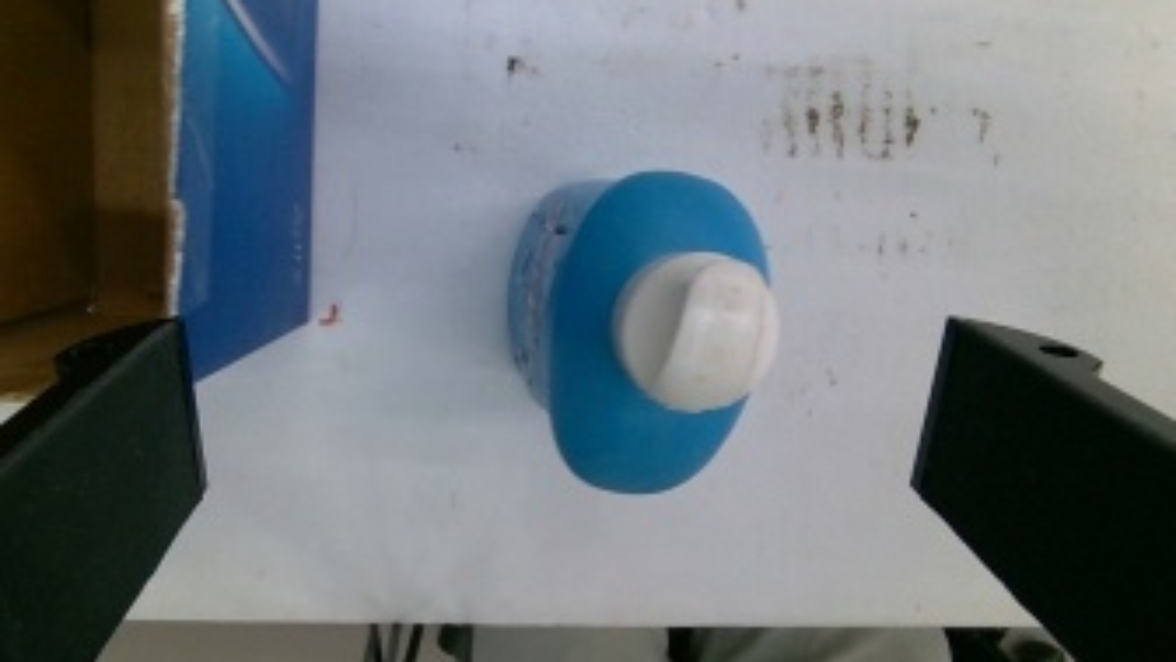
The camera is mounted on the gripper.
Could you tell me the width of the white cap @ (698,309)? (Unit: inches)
1.2 in.
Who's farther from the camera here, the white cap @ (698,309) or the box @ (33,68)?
The box.
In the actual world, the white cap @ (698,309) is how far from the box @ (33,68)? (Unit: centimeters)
26.2 cm.
